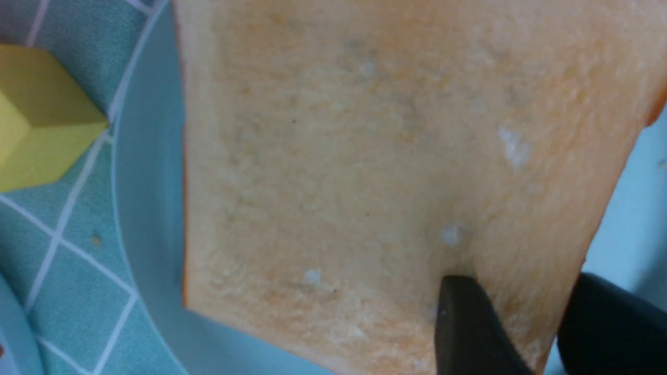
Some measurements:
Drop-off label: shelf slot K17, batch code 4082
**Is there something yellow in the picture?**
Yes, at the left side.

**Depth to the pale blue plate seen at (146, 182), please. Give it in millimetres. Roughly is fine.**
The depth of the pale blue plate seen at (146, 182) is 164 millimeters.

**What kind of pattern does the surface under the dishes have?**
Pale crossing lines on blue-green

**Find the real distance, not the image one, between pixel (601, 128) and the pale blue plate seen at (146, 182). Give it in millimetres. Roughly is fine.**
As the crow flies, pixel (601, 128) to the pale blue plate seen at (146, 182) is 138 millimeters.

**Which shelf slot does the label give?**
The label gives shelf slot K17.

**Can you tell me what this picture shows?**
A close-up of a slice of bread on a pale blue plate, with a yellow block to the left and dark gripper tips at the bottom, over a blue-green surface with pale lines.

